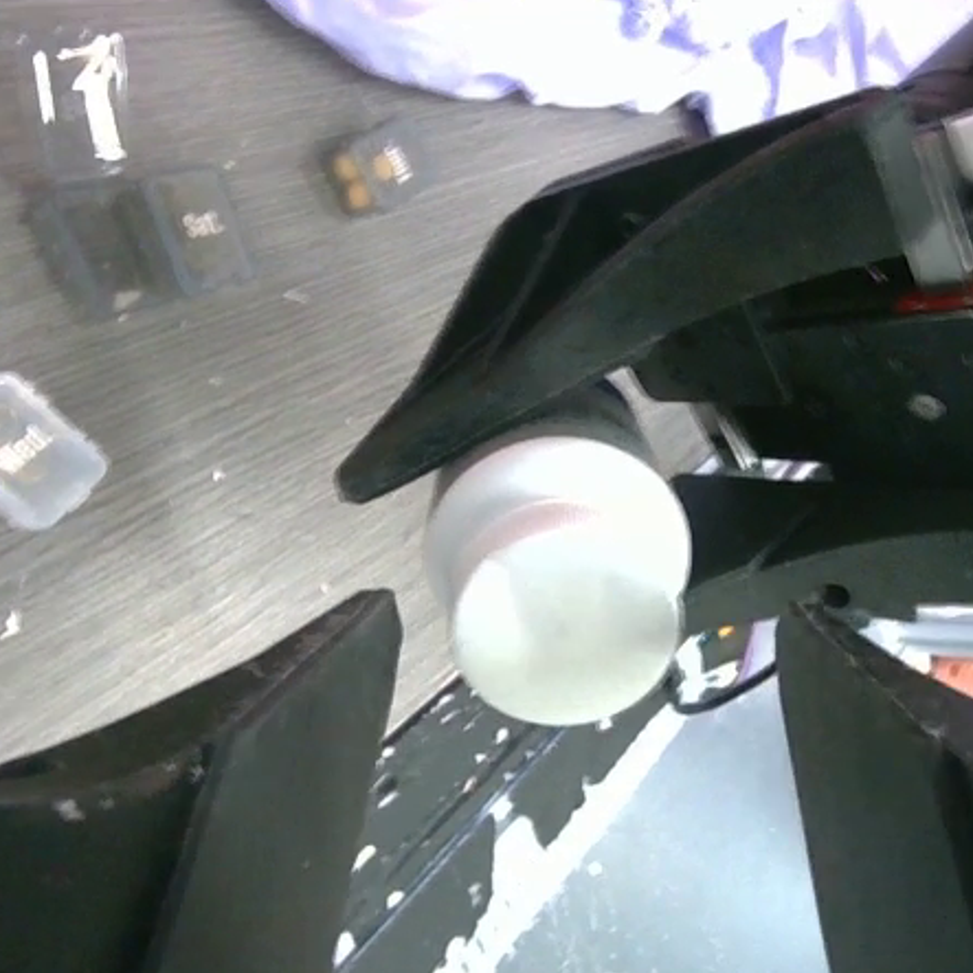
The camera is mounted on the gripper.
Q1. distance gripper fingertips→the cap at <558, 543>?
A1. Roughly 1.9 cm.

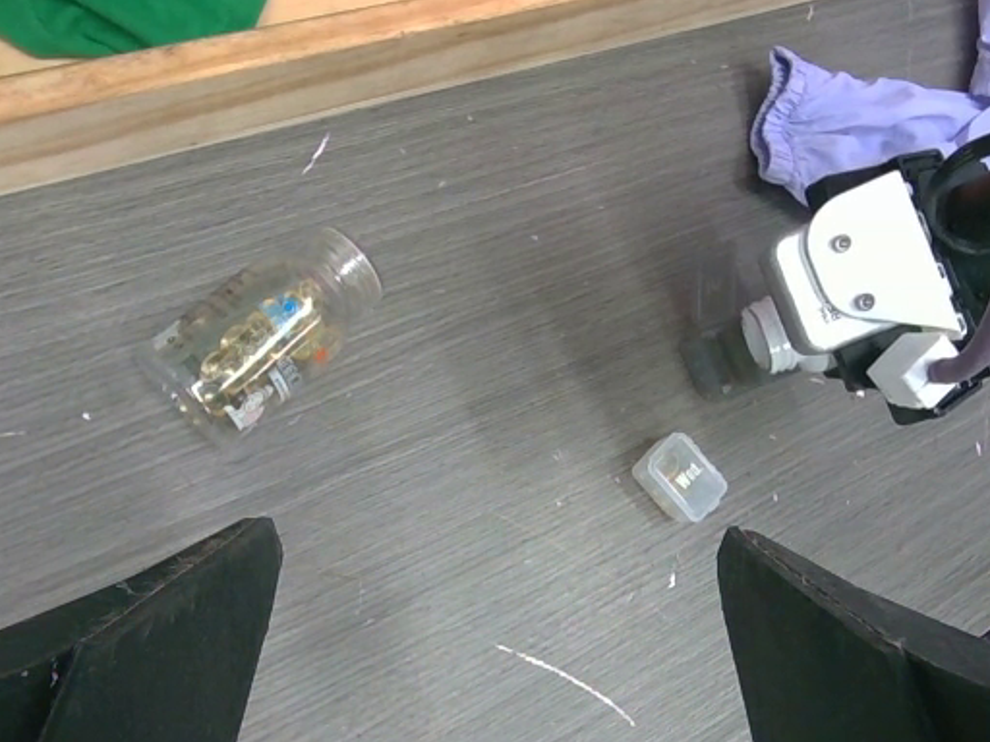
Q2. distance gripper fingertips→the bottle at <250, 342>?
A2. Roughly 17.6 cm.

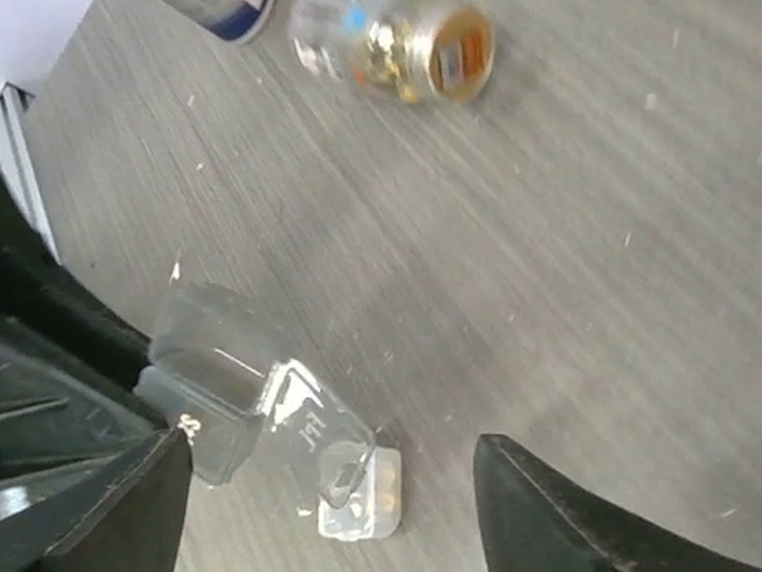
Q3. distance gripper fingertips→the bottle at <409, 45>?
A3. Roughly 21.5 cm.

